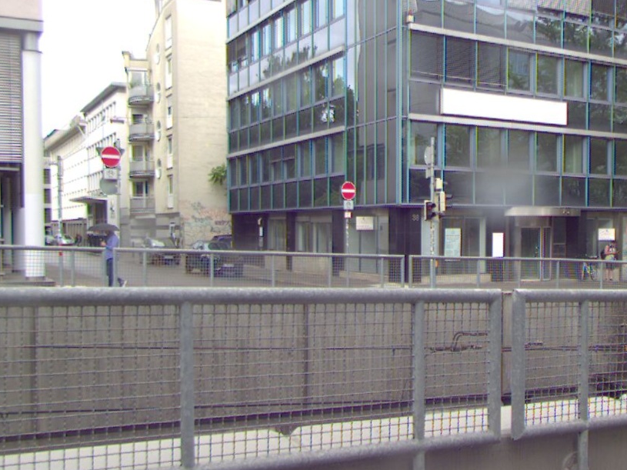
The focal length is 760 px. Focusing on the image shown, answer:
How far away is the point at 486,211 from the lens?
97.7 feet

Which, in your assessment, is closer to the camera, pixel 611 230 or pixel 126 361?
pixel 126 361

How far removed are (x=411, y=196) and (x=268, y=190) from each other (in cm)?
1193

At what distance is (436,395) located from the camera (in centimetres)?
1313

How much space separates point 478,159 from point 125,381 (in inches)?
885

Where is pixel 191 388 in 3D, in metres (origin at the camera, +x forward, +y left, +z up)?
(11.08, 1.76, -2.15)

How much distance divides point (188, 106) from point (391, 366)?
4404 cm

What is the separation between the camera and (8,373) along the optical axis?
392 inches

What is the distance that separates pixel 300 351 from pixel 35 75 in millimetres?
13453

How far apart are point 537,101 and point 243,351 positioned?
22373mm

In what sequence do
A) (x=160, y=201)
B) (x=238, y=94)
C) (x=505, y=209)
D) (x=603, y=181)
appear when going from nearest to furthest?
1. (x=505, y=209)
2. (x=603, y=181)
3. (x=238, y=94)
4. (x=160, y=201)

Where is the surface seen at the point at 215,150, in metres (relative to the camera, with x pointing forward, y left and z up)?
(54.90, 6.93, 5.80)

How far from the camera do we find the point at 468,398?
13.4 metres

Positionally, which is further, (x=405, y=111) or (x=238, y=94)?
(x=238, y=94)

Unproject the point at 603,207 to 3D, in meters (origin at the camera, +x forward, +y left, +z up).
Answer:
(32.97, -12.90, 1.19)

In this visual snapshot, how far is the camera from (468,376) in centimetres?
1337

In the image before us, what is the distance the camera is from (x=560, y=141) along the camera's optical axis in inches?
1225

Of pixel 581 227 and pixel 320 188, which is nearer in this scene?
pixel 320 188

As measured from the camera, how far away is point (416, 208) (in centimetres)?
2805

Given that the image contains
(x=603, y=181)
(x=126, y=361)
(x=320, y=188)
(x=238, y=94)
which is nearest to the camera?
(x=126, y=361)

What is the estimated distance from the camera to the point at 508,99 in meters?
29.5

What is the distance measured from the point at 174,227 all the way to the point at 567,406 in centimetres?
4275

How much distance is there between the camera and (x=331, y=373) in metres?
12.1
